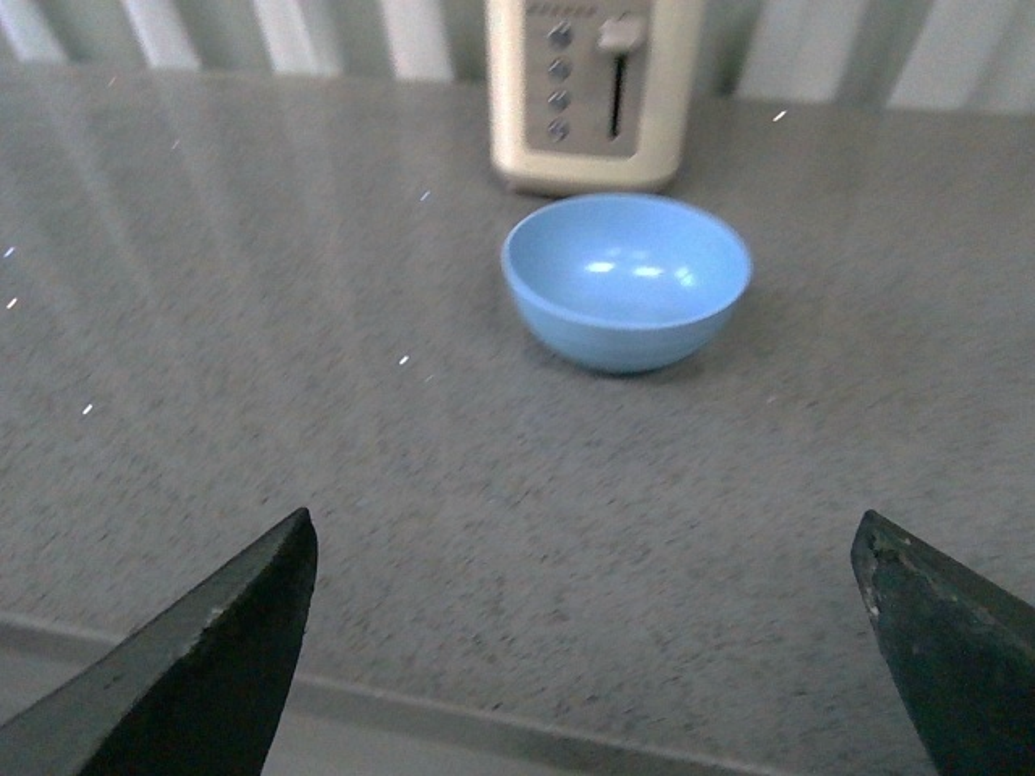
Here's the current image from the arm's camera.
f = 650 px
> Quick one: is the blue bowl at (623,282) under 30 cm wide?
Yep.
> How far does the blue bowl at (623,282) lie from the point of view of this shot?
Roughly 41.4 cm.
